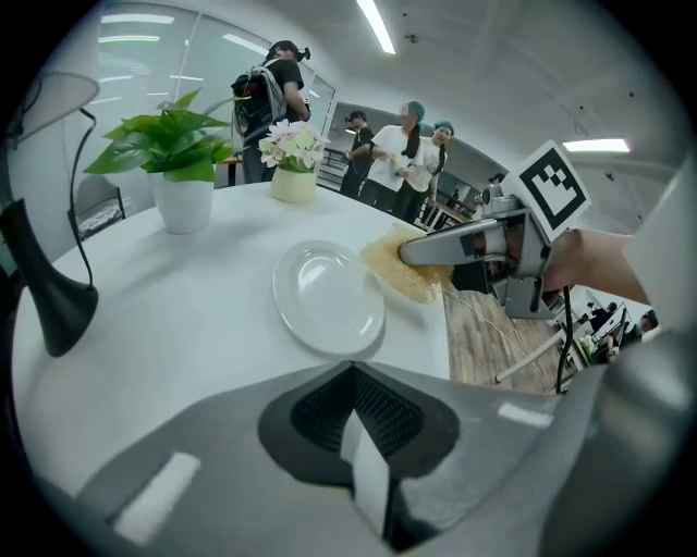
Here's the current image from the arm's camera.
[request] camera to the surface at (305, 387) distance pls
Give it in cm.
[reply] Estimated at 6.9 centimetres.
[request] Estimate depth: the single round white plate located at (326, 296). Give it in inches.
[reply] 6.9 inches or so.
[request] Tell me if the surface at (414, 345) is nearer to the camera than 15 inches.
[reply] yes
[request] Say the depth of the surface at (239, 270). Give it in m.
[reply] 0.169 metres from the camera.
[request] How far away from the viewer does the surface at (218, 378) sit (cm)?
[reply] Its depth is about 8.8 centimetres.
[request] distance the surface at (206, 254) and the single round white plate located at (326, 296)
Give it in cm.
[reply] Estimated: 16.6 centimetres.
